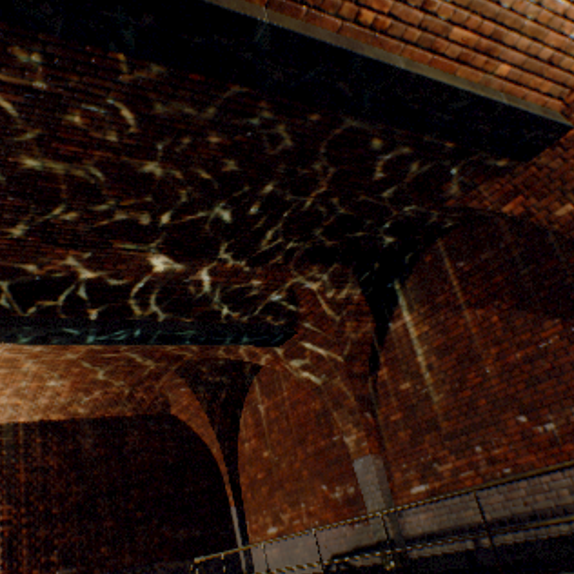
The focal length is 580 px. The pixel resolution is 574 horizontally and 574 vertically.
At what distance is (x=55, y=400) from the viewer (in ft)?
35.9

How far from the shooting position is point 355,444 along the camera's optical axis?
9.47 meters

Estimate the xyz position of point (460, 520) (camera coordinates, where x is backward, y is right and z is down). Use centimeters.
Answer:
(-801, 232, 318)

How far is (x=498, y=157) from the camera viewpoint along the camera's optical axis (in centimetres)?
639

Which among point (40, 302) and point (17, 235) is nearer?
point (17, 235)

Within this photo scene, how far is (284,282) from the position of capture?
27.9 feet

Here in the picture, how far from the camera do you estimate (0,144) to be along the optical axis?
4909 mm

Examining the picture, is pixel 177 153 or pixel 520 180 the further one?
pixel 520 180

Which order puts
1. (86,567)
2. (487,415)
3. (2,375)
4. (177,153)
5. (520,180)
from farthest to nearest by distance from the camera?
(86,567), (2,375), (487,415), (520,180), (177,153)

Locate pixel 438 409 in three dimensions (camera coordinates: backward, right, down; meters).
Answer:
(-8.43, 2.12, 1.76)

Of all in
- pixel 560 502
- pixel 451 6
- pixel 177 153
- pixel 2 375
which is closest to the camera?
pixel 451 6

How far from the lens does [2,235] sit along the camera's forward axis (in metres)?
6.03

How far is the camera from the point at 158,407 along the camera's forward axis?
41.2ft

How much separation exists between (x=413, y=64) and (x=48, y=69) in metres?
2.80

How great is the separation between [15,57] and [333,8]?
225 cm

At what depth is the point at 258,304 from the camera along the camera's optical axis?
874cm

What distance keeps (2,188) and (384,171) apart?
12.9 ft

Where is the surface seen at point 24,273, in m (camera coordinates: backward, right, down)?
(-6.59, -3.09, -0.15)

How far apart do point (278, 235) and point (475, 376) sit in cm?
325

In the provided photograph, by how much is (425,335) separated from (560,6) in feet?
15.9

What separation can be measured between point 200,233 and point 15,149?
2.46m

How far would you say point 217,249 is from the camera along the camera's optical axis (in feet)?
24.3

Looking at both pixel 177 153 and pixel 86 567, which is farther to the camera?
pixel 86 567
